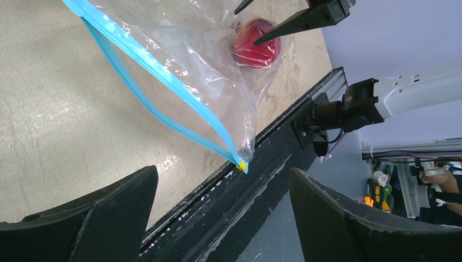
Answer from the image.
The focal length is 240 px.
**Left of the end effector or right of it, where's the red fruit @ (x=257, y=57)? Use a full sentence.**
To grasp the red fruit @ (x=257, y=57), the jaws have to slide right.

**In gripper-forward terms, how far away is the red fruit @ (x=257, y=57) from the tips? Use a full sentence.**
In the pointing direction, the distance still to close between the jaws and the red fruit @ (x=257, y=57) is 0.246 meters.

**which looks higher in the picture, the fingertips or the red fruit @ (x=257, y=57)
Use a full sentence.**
The red fruit @ (x=257, y=57) is higher in the picture.

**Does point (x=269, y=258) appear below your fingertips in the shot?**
Yes.

